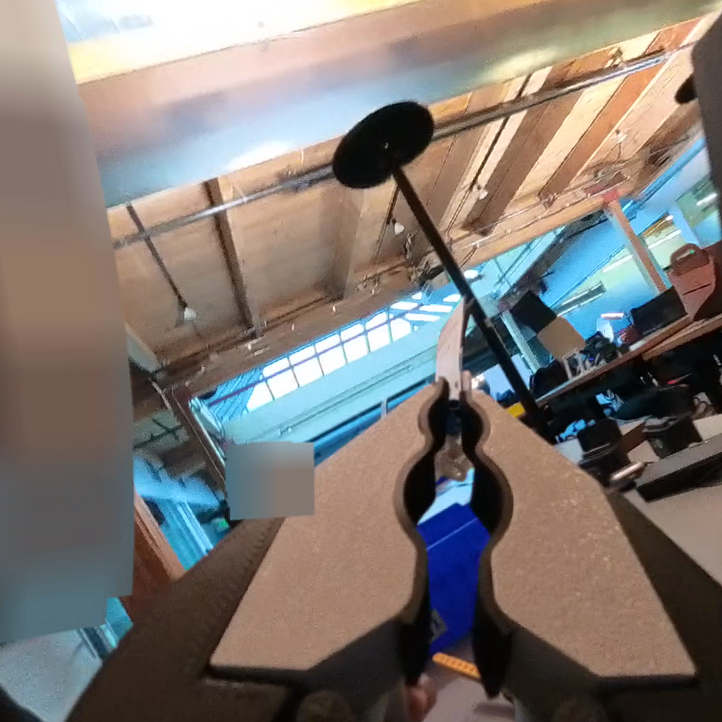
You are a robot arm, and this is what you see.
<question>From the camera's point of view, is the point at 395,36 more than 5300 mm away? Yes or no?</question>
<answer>No.</answer>
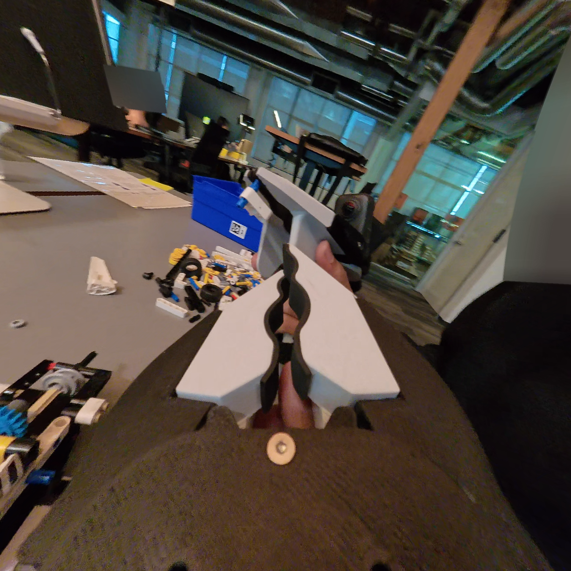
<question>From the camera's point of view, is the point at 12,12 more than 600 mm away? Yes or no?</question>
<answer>No.</answer>
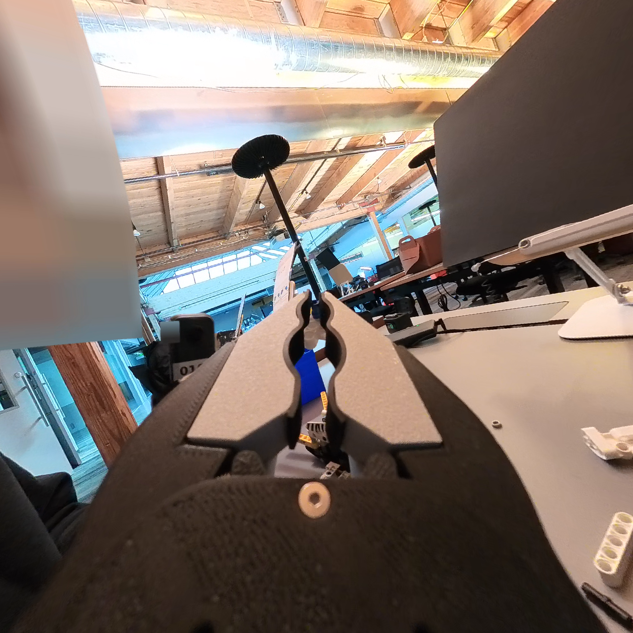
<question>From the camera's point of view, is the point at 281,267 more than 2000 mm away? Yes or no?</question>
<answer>No.</answer>
